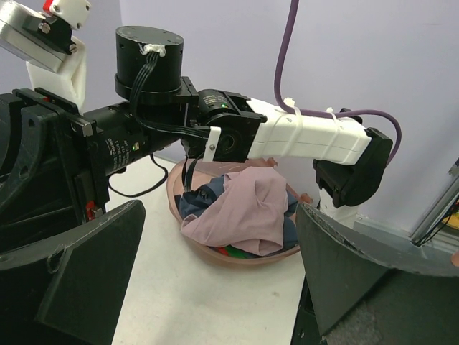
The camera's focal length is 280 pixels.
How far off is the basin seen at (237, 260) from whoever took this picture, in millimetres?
615 millimetres.
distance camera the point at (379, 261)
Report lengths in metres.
0.071 metres.
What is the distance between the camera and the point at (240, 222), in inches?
24.6 inches.
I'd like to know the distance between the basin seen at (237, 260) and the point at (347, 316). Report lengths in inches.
21.7 inches.
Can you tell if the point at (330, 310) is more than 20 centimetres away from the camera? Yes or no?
No.
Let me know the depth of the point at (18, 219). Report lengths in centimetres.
19.9 centimetres.
